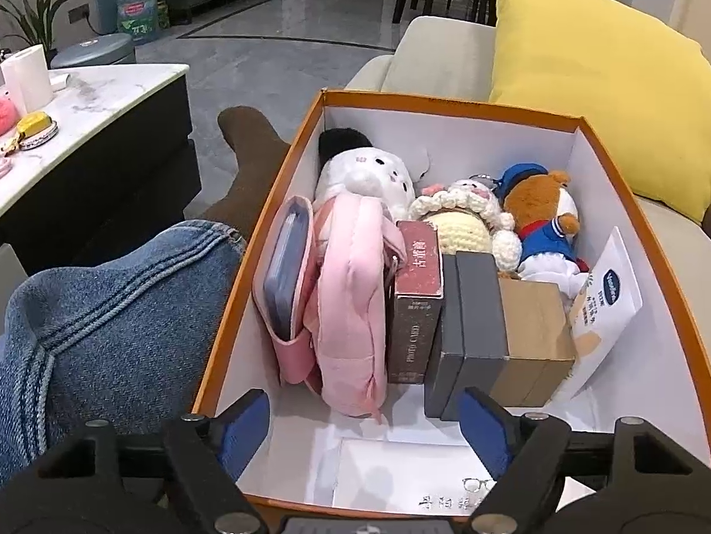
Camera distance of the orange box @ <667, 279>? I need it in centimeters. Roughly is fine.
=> Maybe 18 cm.
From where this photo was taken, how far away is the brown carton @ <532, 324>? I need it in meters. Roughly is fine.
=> About 0.23 m from the camera.
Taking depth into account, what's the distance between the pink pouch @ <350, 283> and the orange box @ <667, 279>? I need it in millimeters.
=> About 160 mm.
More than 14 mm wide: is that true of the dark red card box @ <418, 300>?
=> Yes
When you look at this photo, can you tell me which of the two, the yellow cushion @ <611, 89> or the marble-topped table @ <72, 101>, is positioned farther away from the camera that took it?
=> The marble-topped table is more distant.
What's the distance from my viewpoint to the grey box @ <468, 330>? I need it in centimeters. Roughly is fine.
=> The camera is 21 cm from the grey box @ <468, 330>.
